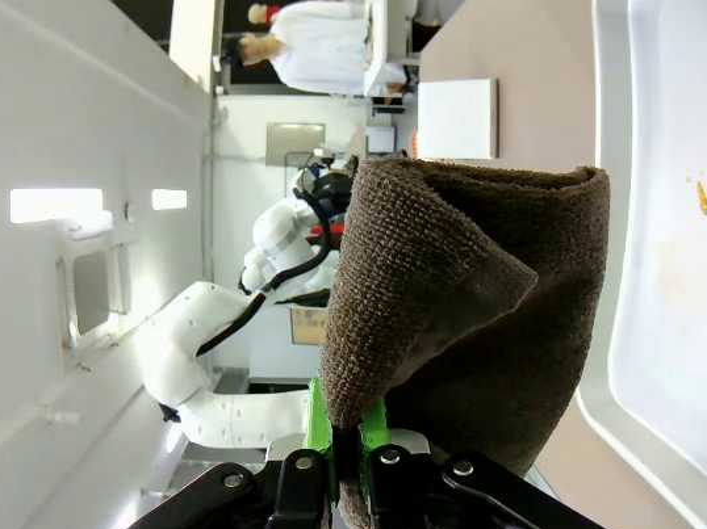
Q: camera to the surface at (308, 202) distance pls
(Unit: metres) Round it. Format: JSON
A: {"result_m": 1.0}
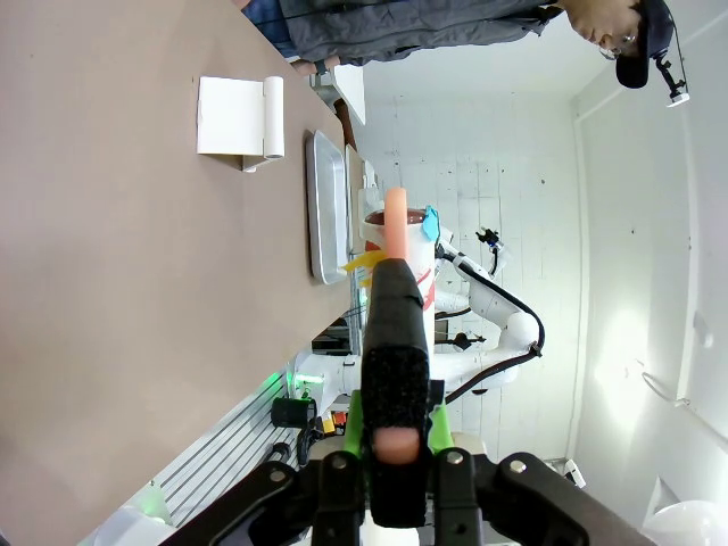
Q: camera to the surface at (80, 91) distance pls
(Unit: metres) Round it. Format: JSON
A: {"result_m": 0.3}
